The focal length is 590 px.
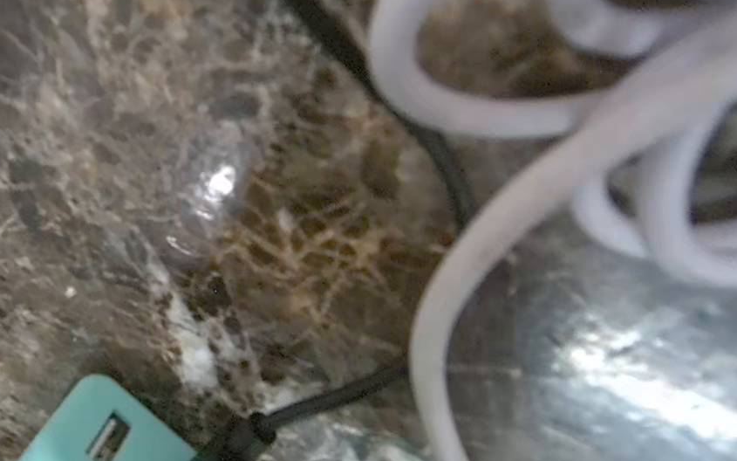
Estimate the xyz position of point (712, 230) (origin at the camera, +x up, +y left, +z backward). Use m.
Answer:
(0.000, -0.039, -0.090)

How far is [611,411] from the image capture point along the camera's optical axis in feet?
0.334

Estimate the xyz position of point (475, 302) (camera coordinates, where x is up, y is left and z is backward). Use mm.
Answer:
(-10, -14, -97)

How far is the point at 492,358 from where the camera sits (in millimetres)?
100

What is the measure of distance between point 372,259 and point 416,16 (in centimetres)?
3.4

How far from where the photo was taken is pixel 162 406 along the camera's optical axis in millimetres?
111

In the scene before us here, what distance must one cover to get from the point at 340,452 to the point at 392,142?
0.180 feet

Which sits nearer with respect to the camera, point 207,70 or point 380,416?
point 207,70

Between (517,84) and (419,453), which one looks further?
(419,453)

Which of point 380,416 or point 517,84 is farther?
point 380,416

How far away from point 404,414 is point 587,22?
0.061 m

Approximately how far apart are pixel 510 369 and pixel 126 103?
0.071 metres

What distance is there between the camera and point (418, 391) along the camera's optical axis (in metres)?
0.102

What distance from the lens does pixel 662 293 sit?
0.309 feet

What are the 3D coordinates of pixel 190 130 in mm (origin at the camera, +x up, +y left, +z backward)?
(15, 28, -90)

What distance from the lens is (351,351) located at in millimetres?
102

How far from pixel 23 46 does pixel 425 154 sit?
0.218ft

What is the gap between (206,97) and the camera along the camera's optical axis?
88 millimetres

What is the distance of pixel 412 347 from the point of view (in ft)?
0.326

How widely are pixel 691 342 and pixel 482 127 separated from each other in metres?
0.040

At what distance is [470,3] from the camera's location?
0.269ft
